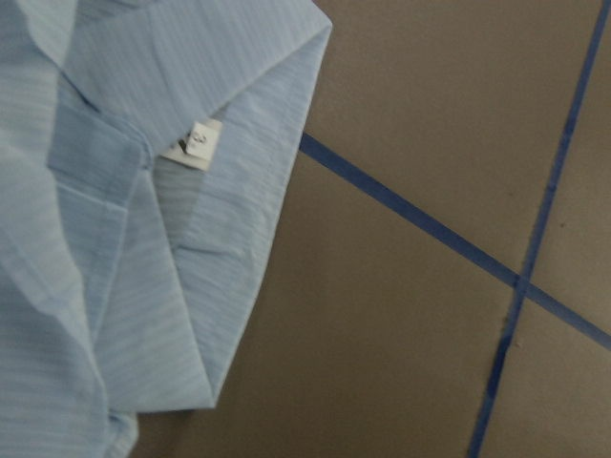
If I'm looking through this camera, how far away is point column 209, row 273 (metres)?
0.203 meters
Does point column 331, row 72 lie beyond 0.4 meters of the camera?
no
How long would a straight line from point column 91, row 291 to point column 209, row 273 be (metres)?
0.049 meters
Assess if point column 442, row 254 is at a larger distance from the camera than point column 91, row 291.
yes
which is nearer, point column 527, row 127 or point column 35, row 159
point column 35, row 159
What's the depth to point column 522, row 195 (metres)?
0.301 meters
